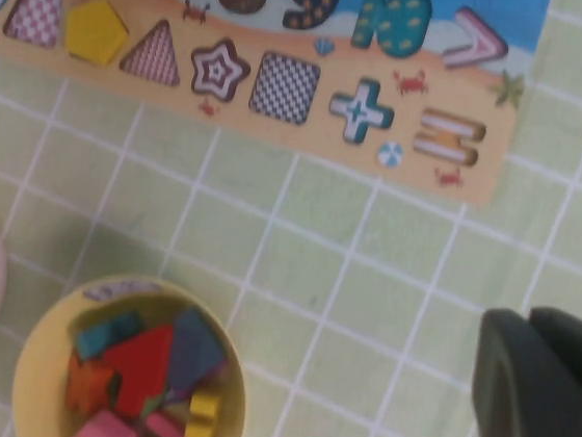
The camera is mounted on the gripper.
The distance from the camera to the surface at x=463, y=87 comes out to 34.1 cm.
The range from the camera to the surface at x=579, y=229 is 33.0 cm.
The estimated depth of the surface at x=538, y=20 from the camera is 33.6 cm.
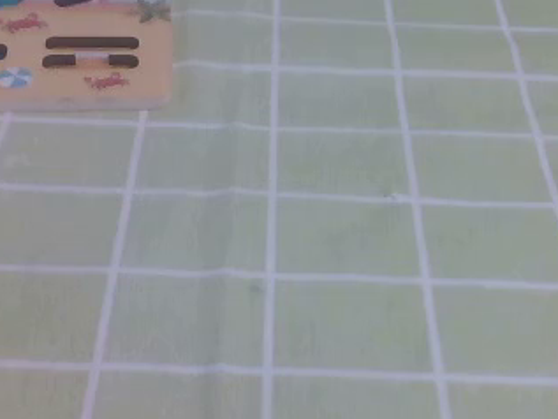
The distance from the camera to the surface at x=411, y=164 comes out to 36.5 cm.
The range from the camera to the surface at x=469, y=161 is 36.8 cm.
The estimated depth of the surface at x=220, y=81 from the camera is 40.6 cm.
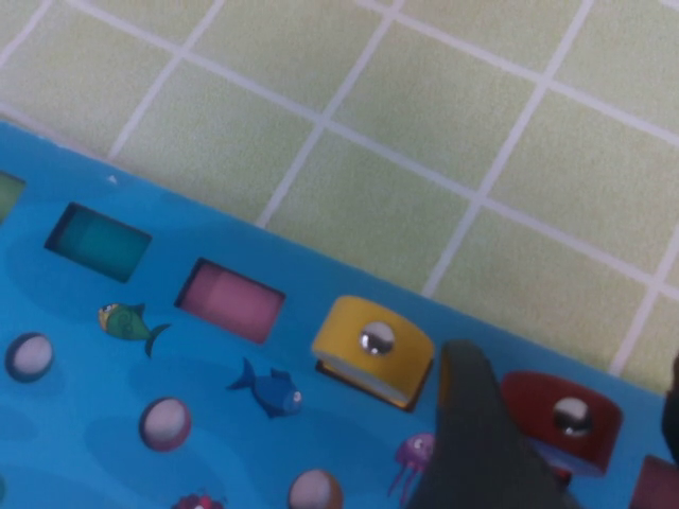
The distance from the camera to the surface at x=504, y=50 comes out to 17.6 cm.
The range from the camera to the surface at x=669, y=326 is 15.0 cm.
The estimated depth of the surface at x=126, y=161 from the camera is 17.7 cm.
